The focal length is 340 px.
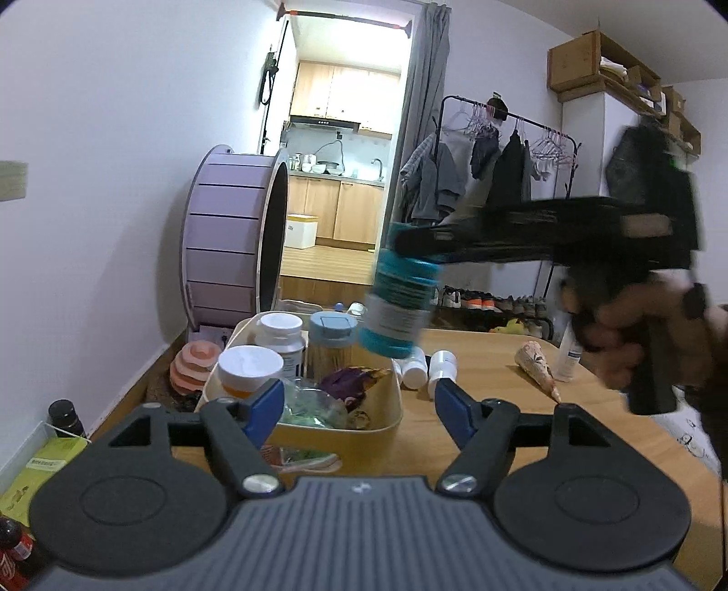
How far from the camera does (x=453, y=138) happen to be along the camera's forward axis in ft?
6.471

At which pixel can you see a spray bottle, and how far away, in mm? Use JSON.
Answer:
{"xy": [569, 359], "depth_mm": 435}

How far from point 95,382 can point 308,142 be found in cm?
367.0

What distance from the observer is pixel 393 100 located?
339.0 cm

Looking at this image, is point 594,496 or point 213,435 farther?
point 213,435

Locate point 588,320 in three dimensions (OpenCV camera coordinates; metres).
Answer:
(0.143, 0.010, 0.179)

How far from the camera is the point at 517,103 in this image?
195.4cm

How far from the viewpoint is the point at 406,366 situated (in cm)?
38.6

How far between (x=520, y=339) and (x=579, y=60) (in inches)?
90.54

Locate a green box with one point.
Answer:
(37,468)

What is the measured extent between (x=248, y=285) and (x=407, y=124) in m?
1.513

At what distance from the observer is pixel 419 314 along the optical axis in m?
0.229

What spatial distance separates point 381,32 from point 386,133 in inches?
48.67

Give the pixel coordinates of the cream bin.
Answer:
(385, 425)

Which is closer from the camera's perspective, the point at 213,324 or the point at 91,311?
the point at 91,311

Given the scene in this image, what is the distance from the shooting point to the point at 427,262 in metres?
0.217

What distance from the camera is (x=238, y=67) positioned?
1384 mm

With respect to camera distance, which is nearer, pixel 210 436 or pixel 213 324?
pixel 210 436

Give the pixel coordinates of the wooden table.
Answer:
[529,456]

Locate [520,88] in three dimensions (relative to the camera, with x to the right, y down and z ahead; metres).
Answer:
(1.174, -1.596, 1.918)

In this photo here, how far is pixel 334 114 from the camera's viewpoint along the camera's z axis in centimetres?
343.6

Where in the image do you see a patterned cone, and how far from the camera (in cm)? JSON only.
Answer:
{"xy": [537, 366], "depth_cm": 42.7}

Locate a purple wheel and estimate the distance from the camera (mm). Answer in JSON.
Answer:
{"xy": [232, 245], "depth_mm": 1024}
